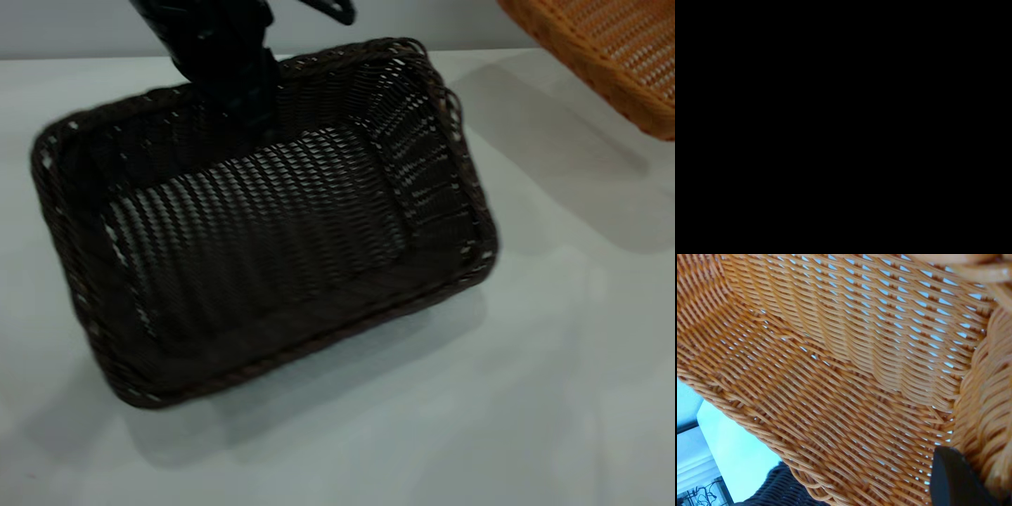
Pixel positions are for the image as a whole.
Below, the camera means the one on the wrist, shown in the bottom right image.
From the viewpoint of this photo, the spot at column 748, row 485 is 81.3 centimetres away.
